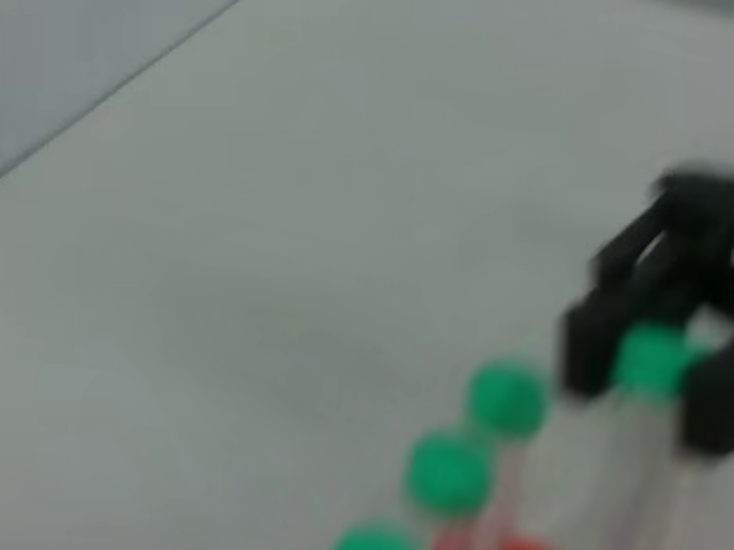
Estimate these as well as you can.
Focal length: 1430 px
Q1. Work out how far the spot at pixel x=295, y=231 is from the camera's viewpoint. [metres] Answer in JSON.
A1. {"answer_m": 0.619}

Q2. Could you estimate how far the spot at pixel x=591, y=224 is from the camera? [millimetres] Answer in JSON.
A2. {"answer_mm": 650}

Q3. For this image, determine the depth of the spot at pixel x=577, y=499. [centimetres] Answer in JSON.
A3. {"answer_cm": 51.0}

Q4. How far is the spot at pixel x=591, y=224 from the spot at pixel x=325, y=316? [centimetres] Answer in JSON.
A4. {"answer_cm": 14.4}

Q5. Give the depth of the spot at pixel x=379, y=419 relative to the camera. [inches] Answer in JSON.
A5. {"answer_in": 20.9}

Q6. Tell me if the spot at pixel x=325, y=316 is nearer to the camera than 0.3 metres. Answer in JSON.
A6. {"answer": false}

